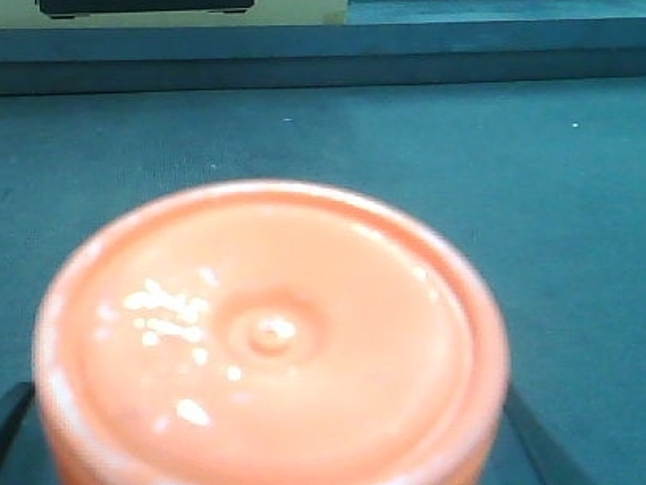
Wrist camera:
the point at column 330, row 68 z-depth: 35.5 inches
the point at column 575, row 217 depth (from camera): 29.0 inches
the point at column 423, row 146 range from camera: 32.3 inches
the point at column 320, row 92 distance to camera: 35.7 inches
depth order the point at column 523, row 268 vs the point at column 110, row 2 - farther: the point at column 110, row 2
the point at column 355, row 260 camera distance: 3.8 inches
